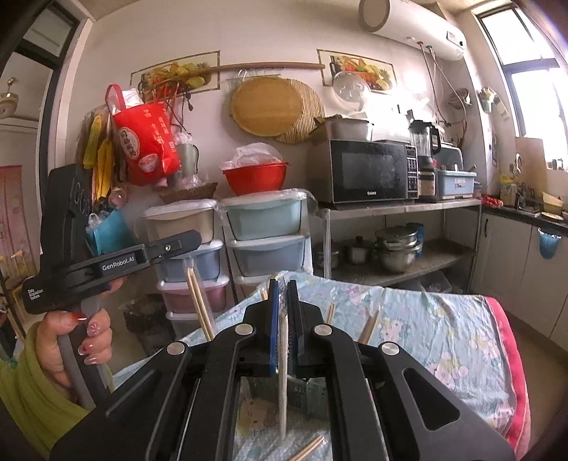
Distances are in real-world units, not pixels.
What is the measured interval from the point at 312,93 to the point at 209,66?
2.011 feet

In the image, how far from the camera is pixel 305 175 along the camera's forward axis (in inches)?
44.46

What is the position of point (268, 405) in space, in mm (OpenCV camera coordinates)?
(-23, 290, 283)

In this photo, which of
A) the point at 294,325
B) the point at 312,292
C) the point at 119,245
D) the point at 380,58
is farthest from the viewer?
the point at 380,58

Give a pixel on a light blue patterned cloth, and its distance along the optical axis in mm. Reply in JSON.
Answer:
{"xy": [444, 319], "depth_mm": 404}

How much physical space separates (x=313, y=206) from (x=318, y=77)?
2.680 ft

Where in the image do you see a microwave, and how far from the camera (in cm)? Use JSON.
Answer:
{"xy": [369, 170], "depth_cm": 82.4}

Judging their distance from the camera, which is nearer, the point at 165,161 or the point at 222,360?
the point at 222,360

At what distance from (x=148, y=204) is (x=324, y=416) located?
118.5 cm

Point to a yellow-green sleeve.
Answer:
(33, 387)

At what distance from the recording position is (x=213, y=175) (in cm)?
106.4

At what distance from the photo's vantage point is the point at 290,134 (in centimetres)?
105.5

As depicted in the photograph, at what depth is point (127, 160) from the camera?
0.808 m

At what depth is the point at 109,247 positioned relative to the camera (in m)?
0.839

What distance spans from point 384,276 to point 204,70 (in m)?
1.461

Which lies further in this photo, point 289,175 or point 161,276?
point 289,175

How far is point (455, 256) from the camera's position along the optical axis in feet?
3.386

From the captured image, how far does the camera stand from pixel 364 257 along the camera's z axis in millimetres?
1110

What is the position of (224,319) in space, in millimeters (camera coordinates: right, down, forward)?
(-152, 229, 531)

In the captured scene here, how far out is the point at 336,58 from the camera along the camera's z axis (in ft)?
3.283
